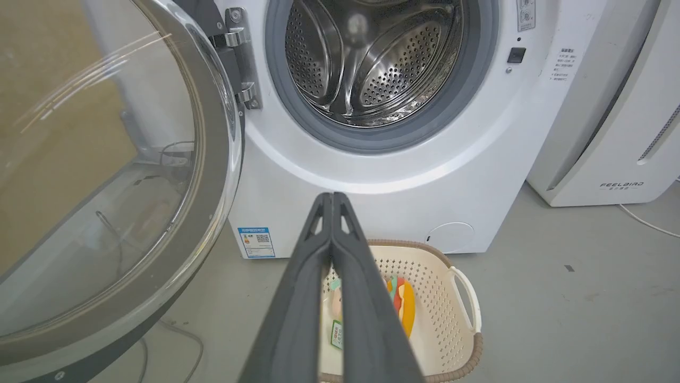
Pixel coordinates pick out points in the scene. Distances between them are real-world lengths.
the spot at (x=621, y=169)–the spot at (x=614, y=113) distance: 20.8 cm
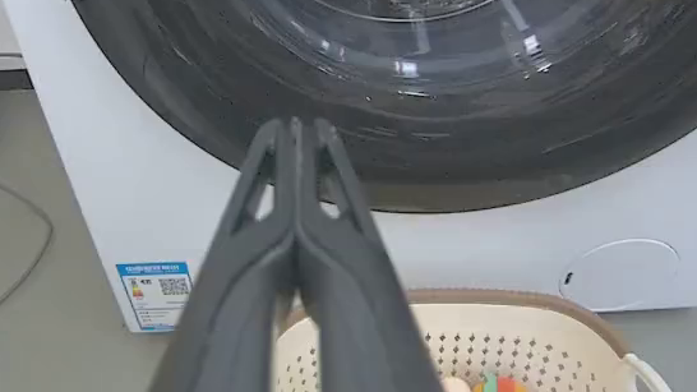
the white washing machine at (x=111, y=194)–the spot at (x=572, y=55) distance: 38.9 cm
